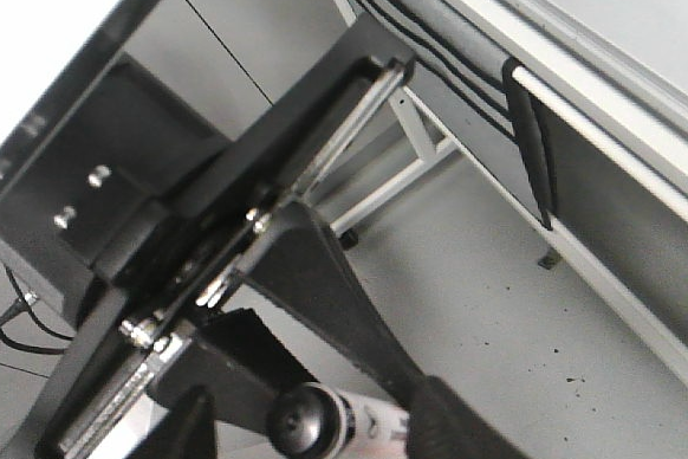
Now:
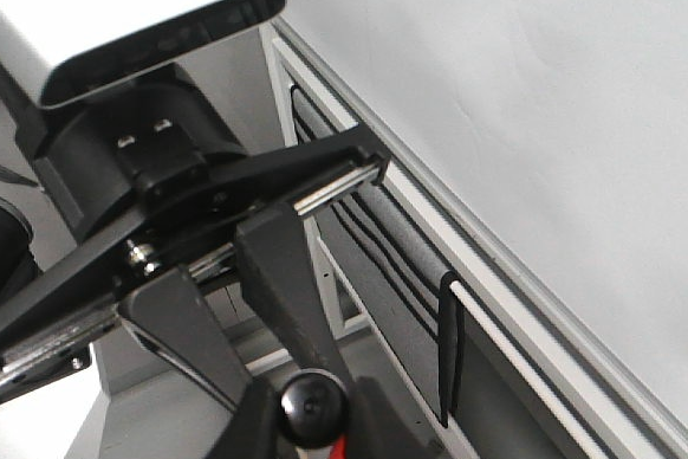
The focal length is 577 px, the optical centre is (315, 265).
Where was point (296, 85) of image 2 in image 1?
out of view
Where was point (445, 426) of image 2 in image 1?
[550, 229]
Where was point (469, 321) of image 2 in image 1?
[545, 109]
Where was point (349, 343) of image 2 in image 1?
[444, 170]
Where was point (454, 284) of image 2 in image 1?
[516, 72]
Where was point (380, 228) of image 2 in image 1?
[427, 31]
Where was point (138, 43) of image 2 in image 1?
moved
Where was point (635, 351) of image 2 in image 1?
out of view
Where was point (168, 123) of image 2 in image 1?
moved
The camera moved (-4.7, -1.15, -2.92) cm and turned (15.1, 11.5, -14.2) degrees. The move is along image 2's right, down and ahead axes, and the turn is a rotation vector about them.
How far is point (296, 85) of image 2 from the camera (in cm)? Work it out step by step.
Same point in image 1: out of view, so can't triangulate
Depth ≈ 77.6 cm
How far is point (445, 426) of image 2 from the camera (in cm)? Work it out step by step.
Same point in image 1: (550, 229)
Lens distortion: small
Corrected for the turn = (550, 229) rotated by (-15.1, -11.5, 14.2) degrees = (412, 423)
Disparity in x = 412 − 445 = -33 px
Pixels from centre = 412 − 315 = 97 px
Depth = (focal length × move right − pixels from centre × move ahead) / disparity = (577 × (-4.7) − 97 × (-2.92)) / (-33) = (-2711.9 − (-283.24)) / (-33) = -2428.66 / (-33) = 73.6 cm
